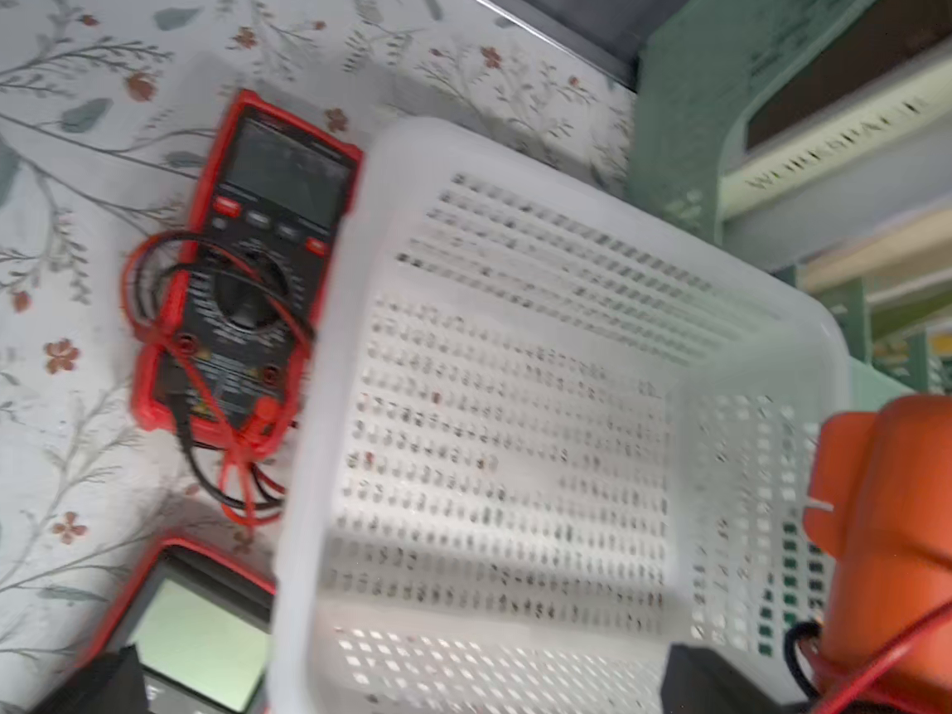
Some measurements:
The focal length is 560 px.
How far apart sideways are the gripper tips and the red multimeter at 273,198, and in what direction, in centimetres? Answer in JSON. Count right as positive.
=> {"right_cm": -6.4}
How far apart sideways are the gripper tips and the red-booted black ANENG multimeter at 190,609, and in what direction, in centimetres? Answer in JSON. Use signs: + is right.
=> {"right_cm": -9.5}
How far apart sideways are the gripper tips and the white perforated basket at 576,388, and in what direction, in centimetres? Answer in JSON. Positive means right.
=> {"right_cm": 13.0}
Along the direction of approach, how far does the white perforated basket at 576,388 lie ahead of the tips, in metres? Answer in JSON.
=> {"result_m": 0.289}
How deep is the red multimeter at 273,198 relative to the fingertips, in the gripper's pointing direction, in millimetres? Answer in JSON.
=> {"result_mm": 232}
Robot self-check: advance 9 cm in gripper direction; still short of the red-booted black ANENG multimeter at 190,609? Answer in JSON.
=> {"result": true}
